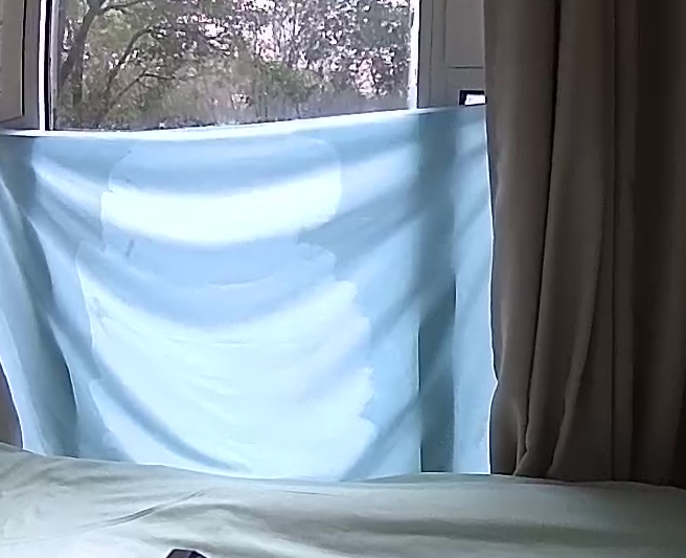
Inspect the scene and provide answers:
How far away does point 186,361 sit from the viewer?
1324mm

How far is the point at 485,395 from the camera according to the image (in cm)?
119.3

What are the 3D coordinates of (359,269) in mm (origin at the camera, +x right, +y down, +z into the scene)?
(30, -17, 1202)

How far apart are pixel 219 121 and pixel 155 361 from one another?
1.681 feet

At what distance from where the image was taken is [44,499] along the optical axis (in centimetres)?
106.7

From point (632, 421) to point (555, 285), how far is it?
1.007 ft

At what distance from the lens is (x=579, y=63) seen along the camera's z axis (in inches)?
32.16

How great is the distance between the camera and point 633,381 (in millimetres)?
976

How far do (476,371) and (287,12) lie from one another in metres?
0.791

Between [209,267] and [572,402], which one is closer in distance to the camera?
[572,402]

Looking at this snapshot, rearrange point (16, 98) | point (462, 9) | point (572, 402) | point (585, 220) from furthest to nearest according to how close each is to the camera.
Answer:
1. point (16, 98)
2. point (462, 9)
3. point (572, 402)
4. point (585, 220)

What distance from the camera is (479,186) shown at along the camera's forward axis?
1.132 meters

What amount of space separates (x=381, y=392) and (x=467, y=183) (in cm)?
44.2

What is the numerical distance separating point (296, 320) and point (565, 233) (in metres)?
0.569

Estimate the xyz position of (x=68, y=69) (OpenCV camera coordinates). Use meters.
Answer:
(-0.630, -0.477, 1.299)

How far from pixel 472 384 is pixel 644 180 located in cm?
52.0

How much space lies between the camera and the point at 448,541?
2.831 ft

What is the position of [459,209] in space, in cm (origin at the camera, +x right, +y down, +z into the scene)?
(20.7, -12.6, 114.6)

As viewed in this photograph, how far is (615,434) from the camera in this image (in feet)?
3.222

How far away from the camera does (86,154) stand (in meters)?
1.279

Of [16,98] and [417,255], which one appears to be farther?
[16,98]

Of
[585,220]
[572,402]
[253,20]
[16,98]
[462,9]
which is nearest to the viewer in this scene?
[585,220]
